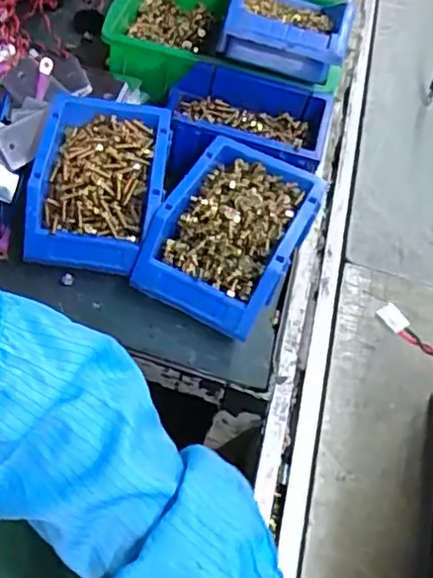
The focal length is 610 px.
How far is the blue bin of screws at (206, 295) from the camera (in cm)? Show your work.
Edge pixels: (267, 154), (185, 313)
Actual size ≈ 14.9 cm
Size in the image = √((267 - 185)² + (313 - 154)²) = 179 px
Depth = focal length × actual size / size in the image = 610 × 14.9 / 179 = 50.8 cm
